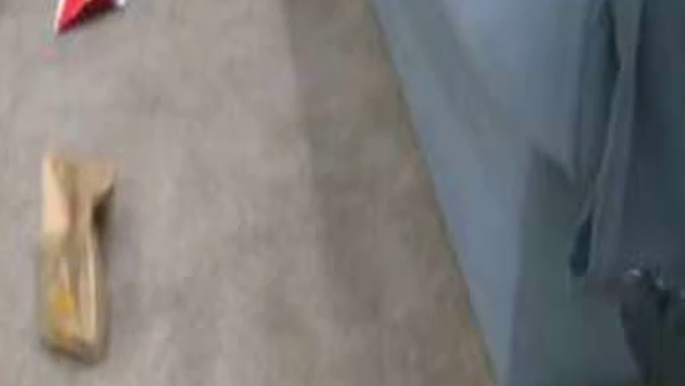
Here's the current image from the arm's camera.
wondering how long the tan paper wrapper at (x=74, y=187) is
A. 16.8 cm B. 8.4 cm C. 33.4 cm D. 66.4 cm
Answer: A. 16.8 cm
the depth at the tan paper wrapper at (x=74, y=187)?
A. 237.6 cm B. 133.5 cm C. 75.0 cm D. 42.2 cm
Answer: C. 75.0 cm
